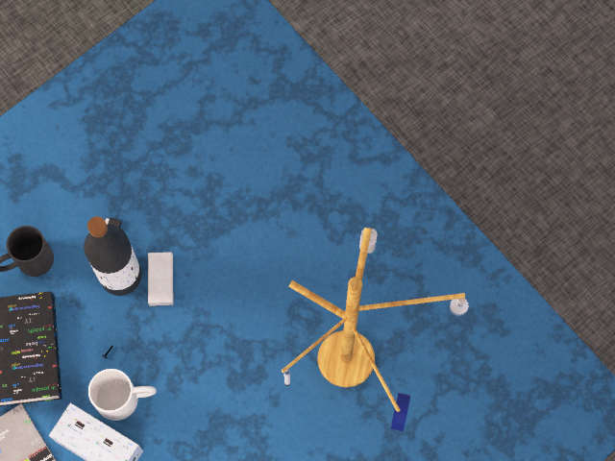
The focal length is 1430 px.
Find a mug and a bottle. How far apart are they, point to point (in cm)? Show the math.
Mug: pixel (115, 394), depth ≈ 249.4 cm
Bottle: pixel (111, 257), depth ≈ 235.6 cm
Difference across the image ≈ 24.1 cm
Depth difference = 249.4 − 235.6 = 13.8 cm
Straight-line distance = √(difference across the image² + depth difference²) = √(24.1² + 13.8²) = 27.8 cm
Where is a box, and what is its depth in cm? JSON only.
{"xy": [92, 438], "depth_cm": 239.9}
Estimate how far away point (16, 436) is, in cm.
246.4
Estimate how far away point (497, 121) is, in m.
3.476
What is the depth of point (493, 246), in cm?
257.7
